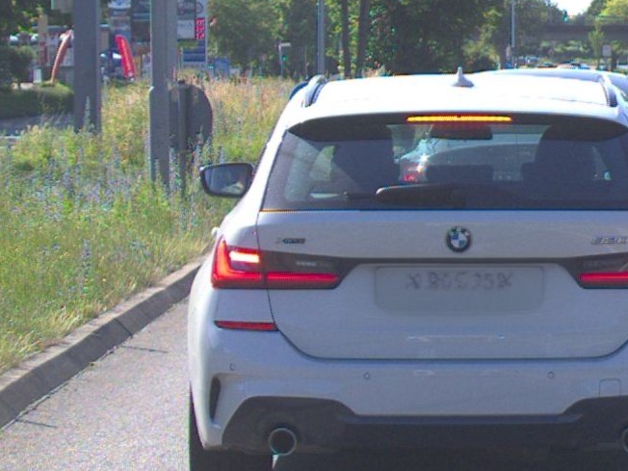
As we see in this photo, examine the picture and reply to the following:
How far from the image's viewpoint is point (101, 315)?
1733 centimetres

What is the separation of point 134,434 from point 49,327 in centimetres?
290

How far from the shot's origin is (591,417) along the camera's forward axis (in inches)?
403

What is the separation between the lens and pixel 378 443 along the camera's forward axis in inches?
410

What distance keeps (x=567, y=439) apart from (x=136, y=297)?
29.3 ft

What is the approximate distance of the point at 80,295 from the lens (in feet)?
57.1

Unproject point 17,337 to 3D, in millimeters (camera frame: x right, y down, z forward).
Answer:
(-1347, 458, 15203)

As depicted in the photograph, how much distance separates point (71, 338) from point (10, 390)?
2.02m

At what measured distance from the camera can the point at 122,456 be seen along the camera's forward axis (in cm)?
1283

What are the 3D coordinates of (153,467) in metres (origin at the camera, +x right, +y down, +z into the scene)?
(-0.60, 0.86, 12.43)

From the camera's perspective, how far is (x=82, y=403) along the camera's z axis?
48.0 ft

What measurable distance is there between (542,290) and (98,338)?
6.74 meters

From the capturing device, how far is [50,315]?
54.5 ft

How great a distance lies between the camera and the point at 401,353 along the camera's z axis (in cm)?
1036

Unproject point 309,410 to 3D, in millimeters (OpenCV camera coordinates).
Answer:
(-13, 540, 10310)

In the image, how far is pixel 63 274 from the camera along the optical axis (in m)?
18.1
